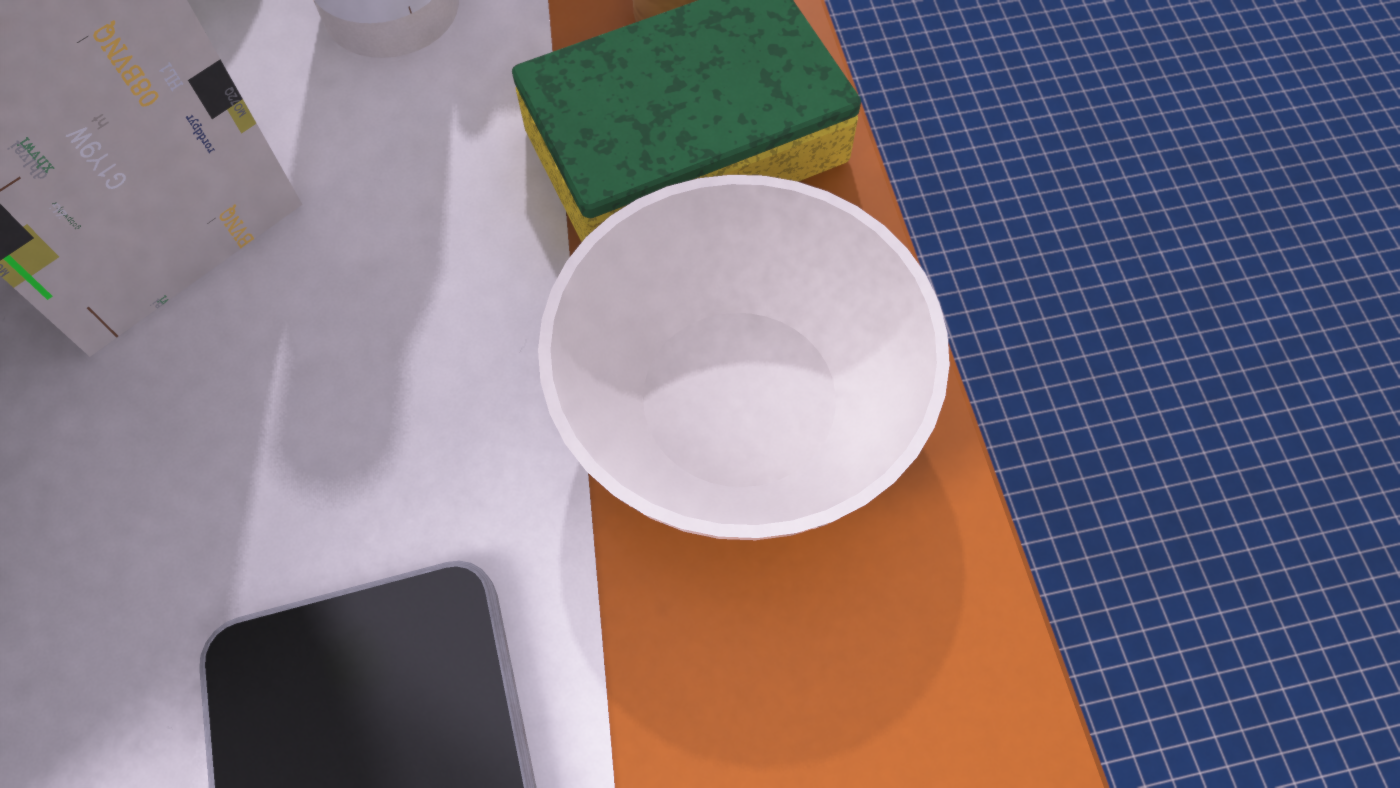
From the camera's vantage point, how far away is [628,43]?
311 mm

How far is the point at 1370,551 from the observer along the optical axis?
1.049m

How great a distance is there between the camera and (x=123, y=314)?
0.297m

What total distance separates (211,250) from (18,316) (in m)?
0.057

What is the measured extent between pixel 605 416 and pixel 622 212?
0.053m

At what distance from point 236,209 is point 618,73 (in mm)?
114

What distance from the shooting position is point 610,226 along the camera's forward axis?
0.905ft

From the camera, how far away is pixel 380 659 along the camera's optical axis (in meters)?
0.255

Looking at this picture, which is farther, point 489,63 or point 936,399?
point 489,63

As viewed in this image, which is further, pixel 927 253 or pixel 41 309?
pixel 927 253

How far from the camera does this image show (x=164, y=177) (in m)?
0.276

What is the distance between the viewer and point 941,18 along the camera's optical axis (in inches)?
53.05

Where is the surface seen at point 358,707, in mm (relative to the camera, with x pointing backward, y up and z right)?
(-250, -73, -79)

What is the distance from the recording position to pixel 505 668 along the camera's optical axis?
0.835 feet

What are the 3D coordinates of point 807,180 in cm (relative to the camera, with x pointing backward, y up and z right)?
(-32.5, 6.4, 3.2)

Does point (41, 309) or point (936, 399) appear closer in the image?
point (936, 399)

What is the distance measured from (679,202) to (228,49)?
171 mm

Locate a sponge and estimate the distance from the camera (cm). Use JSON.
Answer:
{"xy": [686, 104], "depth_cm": 30.2}
